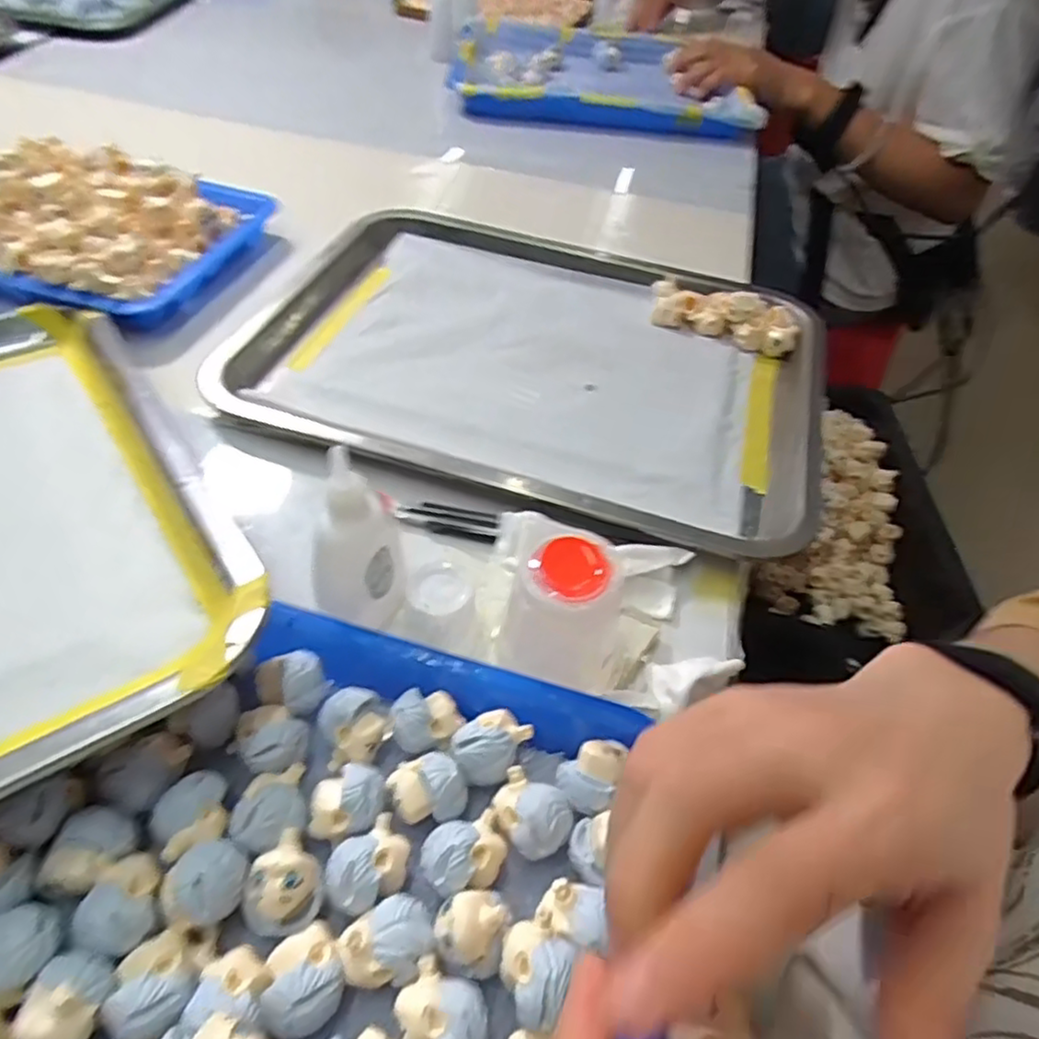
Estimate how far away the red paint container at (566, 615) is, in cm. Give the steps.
Edges: (574, 530), (549, 682)
Physical size ≈ 6.2 cm
Size in pixels = √((574 - 549)² + (682 - 530)²) = 154 px
Focal length ≈ 680 px
Depth = focal length × physical size / size in pixels = 680 × 6.2 / 154 = 27.4 cm
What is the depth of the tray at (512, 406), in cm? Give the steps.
Edges: (203, 362), (821, 509)
Physical size ≈ 41.3 cm
Size in pixels = √((821 - 203)² + (509 - 362)²) = 635 px
Depth = focal length × physical size / size in pixels = 680 × 41.3 / 635 = 44.2 cm
